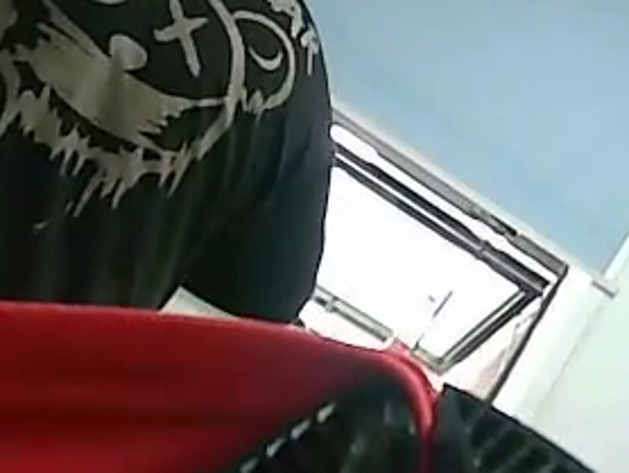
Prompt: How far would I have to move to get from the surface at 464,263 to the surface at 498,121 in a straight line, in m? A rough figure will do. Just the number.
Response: 0.4

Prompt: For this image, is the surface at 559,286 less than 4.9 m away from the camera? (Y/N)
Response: Y

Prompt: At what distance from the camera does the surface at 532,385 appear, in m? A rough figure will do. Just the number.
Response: 2.5

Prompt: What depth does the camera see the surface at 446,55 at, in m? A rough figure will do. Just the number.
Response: 2.4

